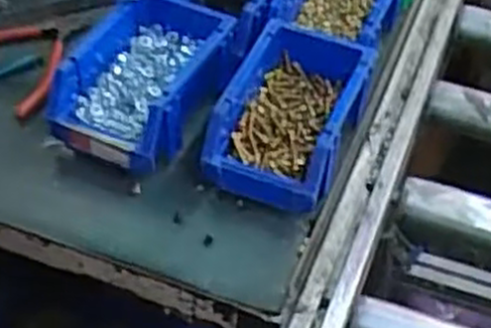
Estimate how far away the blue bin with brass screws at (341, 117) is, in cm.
69.6
